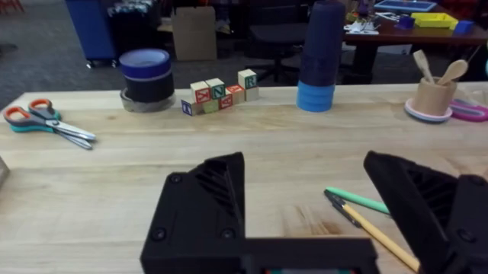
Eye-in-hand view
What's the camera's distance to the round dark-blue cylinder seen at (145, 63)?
53.0 cm
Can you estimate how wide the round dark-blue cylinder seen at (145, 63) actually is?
8.8 cm
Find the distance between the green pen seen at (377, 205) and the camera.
36.2 cm
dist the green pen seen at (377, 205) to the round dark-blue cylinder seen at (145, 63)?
46.1 cm
